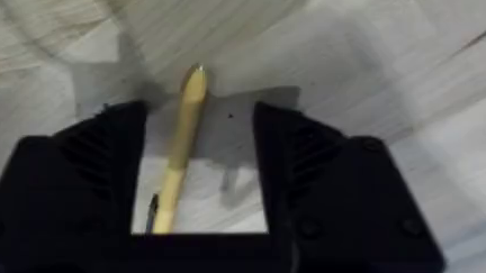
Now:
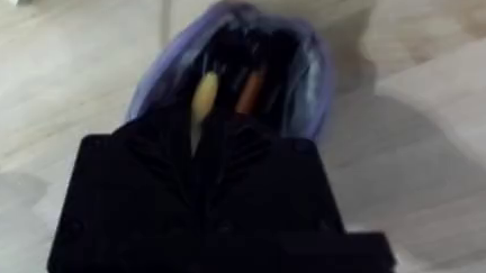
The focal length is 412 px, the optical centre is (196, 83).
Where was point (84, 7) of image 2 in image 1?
out of view
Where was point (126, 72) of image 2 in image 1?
out of view
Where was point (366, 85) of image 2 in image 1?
out of view
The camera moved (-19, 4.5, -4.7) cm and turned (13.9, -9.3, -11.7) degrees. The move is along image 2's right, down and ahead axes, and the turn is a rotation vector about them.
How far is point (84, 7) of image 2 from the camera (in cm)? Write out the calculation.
In image 1: out of view, so can't triangulate
Depth by eye ≈ 29.7 cm
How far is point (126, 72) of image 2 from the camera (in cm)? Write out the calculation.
In image 1: out of view, so can't triangulate
Depth by eye ≈ 29.9 cm
